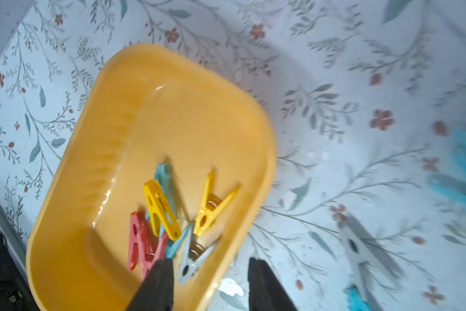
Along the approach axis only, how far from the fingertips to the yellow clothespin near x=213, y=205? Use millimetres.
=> Approximately 121 mm.
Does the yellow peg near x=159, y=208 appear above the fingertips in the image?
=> Yes.
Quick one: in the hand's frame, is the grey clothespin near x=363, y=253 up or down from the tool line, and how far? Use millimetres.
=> Move the gripper 84 mm down.
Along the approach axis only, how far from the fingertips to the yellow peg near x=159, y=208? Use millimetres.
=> Approximately 115 mm.
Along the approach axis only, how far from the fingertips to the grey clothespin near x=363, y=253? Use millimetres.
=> Approximately 80 mm.
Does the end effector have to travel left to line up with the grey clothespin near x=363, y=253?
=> no
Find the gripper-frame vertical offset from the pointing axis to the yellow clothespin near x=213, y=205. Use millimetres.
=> Shift 74 mm down.
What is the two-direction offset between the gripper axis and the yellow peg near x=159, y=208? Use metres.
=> It's 0.048 m to the left and 0.072 m down in the gripper's frame.
